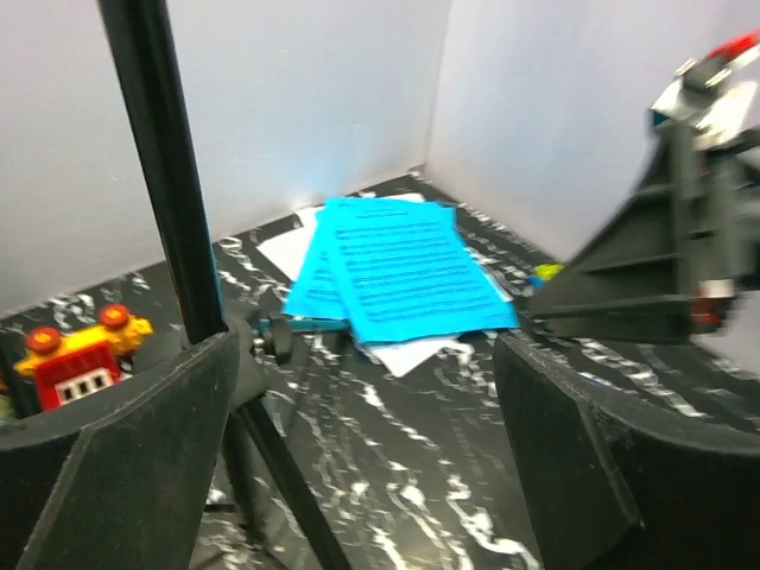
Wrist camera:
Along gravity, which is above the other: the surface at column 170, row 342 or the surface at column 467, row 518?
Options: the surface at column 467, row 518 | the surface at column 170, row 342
the surface at column 170, row 342

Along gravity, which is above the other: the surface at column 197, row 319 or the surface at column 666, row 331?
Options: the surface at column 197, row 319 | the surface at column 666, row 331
the surface at column 197, row 319

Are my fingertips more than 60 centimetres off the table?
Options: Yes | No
No

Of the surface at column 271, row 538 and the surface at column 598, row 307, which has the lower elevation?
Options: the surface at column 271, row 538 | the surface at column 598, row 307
the surface at column 271, row 538

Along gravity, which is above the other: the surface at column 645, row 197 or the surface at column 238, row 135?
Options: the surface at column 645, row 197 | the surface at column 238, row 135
the surface at column 645, row 197

